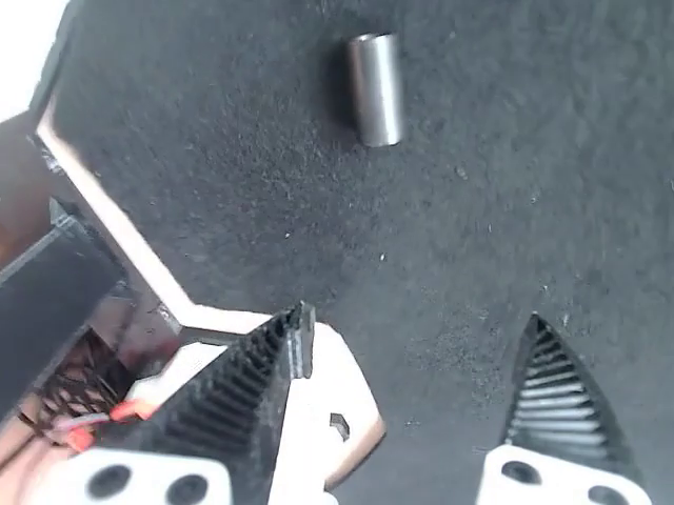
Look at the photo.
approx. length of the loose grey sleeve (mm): 38
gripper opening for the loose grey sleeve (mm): 18
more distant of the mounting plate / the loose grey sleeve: mounting plate
